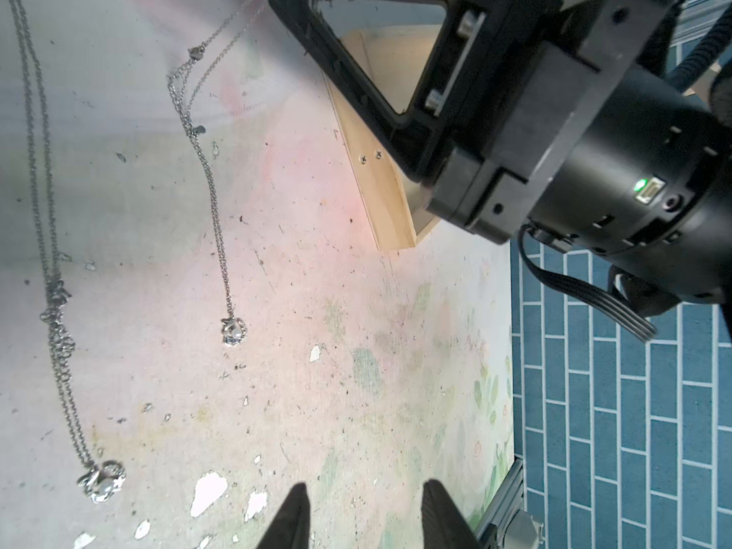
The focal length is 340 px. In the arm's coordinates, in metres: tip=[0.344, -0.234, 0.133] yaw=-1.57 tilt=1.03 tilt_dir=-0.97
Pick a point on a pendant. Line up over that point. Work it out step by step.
Pendant: at (103, 481)
Where the gripper would land: (171, 411)
Gap right in the image ≈ -0.028 m
Gap up in the image ≈ -0.021 m
Image right, in the arm's axes = (cos(yaw), sin(yaw)) = (cos(-1.57), sin(-1.57)) = (0.001, -1.000)
Image up, in the arm's axes = (-sin(yaw), cos(yaw)) = (1.000, 0.001)
Move = gap right * image right + gap up * image up = -0.028 * (0.001, -1.000) + (-0.021) * (1.000, 0.001) = (-0.021, 0.028) m
New position = tip + move = (0.344, -0.234) + (-0.021, 0.028) = (0.323, -0.206) m
Length of the move = sqrt((-0.021)^2 + 0.028^2) = 0.035 m
Already lined up (within 0.02 m)? 0.035 >= 0.02, so no
